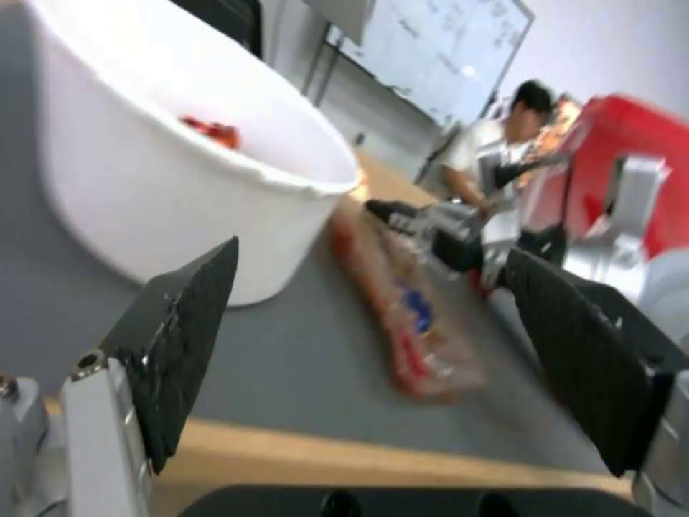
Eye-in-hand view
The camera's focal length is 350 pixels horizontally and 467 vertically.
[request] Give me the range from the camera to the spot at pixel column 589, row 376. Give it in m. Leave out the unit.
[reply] 0.085
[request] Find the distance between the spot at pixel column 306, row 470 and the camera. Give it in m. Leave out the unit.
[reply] 0.213
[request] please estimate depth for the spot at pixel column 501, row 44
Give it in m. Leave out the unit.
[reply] 3.215
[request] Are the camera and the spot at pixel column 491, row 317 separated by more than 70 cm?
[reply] no
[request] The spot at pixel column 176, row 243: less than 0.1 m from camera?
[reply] no
